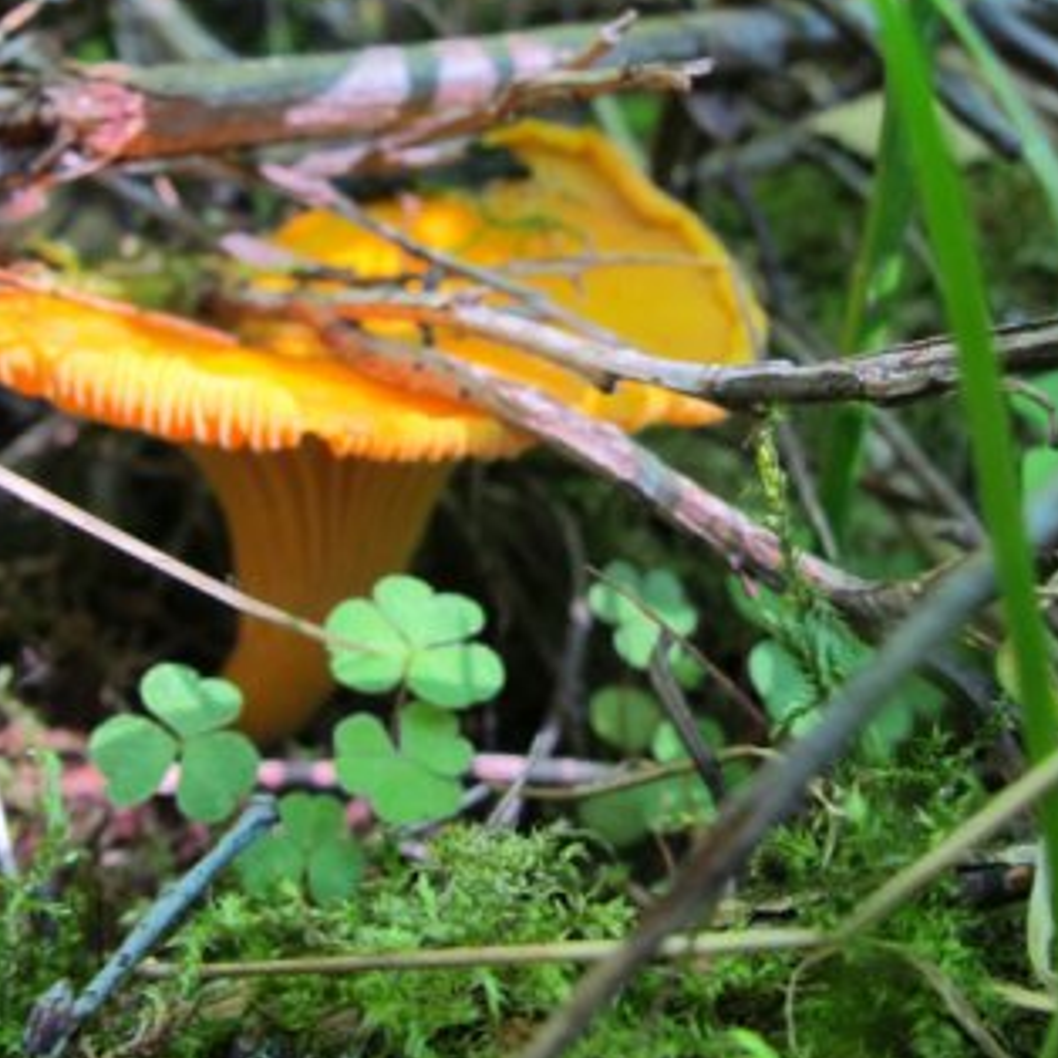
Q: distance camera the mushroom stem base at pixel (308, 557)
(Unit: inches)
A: Somewhere near 8.9 inches.
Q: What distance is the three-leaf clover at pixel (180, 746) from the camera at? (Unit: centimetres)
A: About 18.6 centimetres.
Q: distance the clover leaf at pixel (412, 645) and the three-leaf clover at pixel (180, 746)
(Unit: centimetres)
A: About 2.1 centimetres, straight-line.
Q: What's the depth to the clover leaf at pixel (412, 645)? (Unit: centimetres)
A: The camera is 19.1 centimetres from the clover leaf at pixel (412, 645).
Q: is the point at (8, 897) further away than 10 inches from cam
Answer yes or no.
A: no
